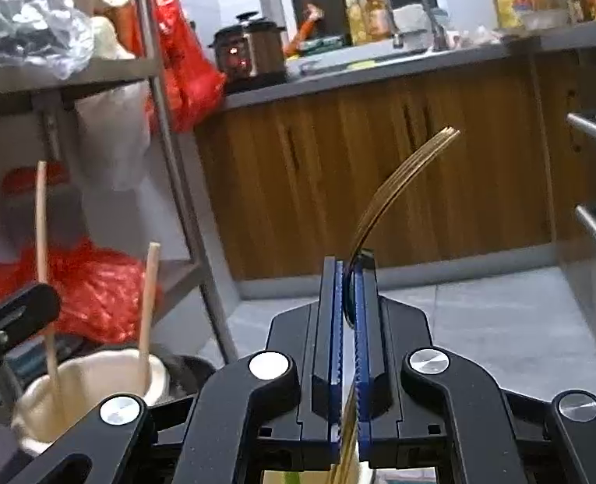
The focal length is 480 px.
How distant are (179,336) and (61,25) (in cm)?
111.7

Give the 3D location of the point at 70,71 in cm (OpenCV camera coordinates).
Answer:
(-35.1, -23.9, 63.5)

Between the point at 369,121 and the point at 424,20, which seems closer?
the point at 369,121

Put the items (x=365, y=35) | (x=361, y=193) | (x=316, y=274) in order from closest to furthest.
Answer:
(x=361, y=193) < (x=316, y=274) < (x=365, y=35)

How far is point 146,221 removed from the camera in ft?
4.57

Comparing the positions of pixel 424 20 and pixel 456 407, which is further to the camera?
pixel 424 20

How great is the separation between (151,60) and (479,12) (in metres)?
1.47

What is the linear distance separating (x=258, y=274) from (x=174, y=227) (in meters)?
0.42

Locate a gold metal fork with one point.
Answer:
[397,183]

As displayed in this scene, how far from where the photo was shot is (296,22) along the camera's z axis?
6.927 ft

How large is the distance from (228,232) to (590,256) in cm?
125.7

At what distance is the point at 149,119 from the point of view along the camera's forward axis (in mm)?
1251

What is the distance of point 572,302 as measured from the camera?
127.8 cm

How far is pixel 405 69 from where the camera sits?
139.8cm

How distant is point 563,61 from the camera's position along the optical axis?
0.95 meters

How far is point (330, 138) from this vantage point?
1564 mm

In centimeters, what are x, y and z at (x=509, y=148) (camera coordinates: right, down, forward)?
(67.6, -28.4, 140.8)

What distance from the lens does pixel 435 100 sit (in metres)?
1.42
